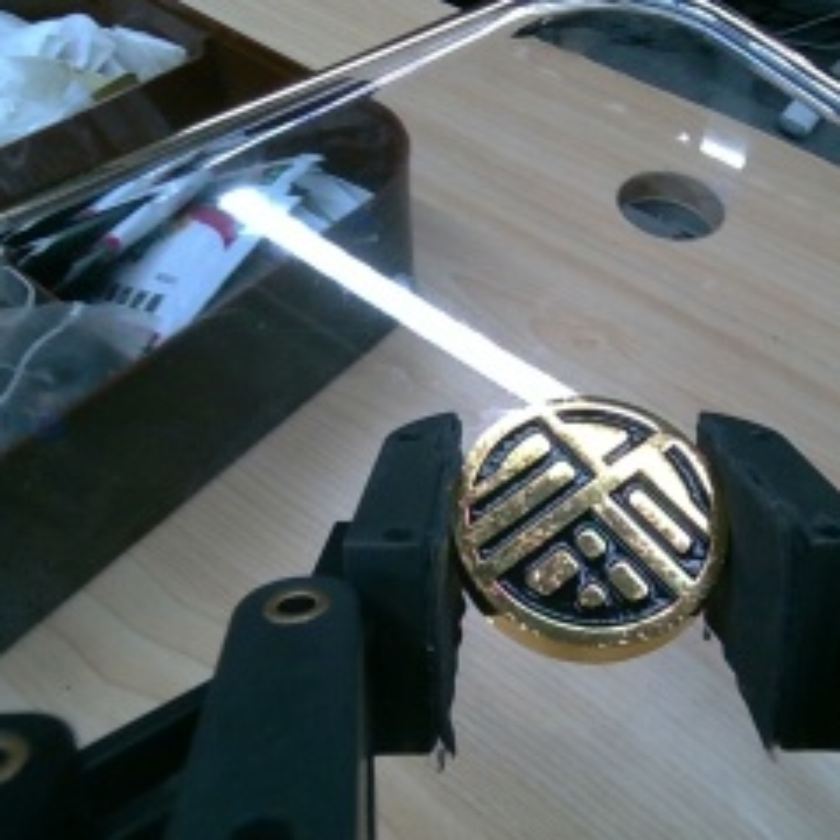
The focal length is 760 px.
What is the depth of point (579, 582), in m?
0.085
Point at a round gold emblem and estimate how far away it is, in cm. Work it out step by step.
Location: (589, 533)
Opposite edges: (589, 400), (589, 659)
Size in pixels = 659 - 400 = 259 px
True size ≈ 3.1 cm
Distance = focal length × true size / size in pixels = 760 × 3.1 / 259 = 9.1 cm
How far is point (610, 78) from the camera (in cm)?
41.3
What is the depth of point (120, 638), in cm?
21.6
